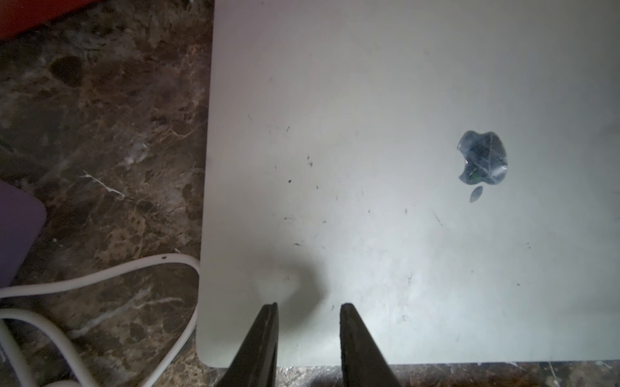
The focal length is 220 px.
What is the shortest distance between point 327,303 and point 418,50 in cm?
13.9

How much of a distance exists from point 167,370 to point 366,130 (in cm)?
16.3

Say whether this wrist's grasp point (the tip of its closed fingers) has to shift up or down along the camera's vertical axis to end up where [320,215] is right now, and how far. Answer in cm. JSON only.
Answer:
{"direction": "up", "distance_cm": 3.9}

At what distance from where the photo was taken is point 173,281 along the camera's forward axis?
4.72 inches

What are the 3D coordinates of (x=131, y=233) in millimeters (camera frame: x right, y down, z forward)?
(-96, 21, 119)

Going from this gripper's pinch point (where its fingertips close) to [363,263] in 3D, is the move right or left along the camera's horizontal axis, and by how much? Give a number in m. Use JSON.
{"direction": "right", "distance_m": 0.030}

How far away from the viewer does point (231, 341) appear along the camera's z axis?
0.109 m

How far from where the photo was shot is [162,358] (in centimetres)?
11.8

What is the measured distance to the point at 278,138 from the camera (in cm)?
11.3

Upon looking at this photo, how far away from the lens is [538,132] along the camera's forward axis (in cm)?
12.6

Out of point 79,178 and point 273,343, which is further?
point 79,178

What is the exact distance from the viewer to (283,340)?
11.1 cm

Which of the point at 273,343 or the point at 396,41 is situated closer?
the point at 273,343

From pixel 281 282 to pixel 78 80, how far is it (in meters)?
0.151

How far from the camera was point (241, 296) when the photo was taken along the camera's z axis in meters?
0.110

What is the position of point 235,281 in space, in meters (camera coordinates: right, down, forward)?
(-0.036, 0.042, 0.110)

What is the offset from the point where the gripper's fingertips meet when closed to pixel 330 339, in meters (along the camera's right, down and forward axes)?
(0.012, 0.021, 0.018)

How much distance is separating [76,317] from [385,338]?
165 mm

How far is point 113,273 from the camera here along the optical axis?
10.9 centimetres

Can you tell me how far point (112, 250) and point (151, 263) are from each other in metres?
0.029

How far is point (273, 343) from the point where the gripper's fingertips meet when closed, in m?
0.018

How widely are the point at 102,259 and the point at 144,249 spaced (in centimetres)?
2.2

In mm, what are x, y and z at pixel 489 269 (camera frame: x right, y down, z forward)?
(102, 40, 121)

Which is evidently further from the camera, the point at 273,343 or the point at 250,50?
the point at 250,50

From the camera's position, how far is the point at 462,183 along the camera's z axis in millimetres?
121
